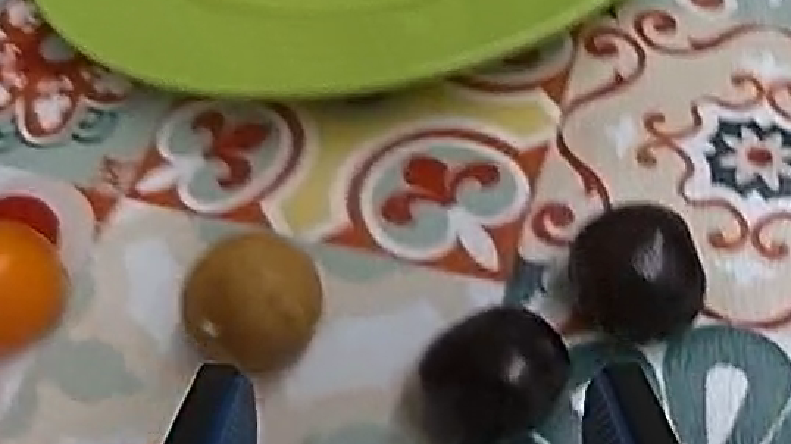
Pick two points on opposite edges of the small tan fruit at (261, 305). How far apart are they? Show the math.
Physical span ≈ 2.7 cm
Opposite edges: (192, 271), (314, 332)
Apparent span = √((314 - 192)² + (332 - 271)²) = 136 px
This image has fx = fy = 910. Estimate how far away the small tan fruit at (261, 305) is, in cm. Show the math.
Depth = focal length · physical span / apparent span = 910 · 2.7 / 136 = 18.1 cm
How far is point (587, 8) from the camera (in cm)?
21.3
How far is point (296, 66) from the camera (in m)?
0.218
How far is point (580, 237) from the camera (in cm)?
18.0
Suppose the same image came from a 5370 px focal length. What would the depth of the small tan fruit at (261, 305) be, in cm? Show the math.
Depth = focal length · physical span / apparent span = 5370 · 2.7 / 136 = 106.6 cm
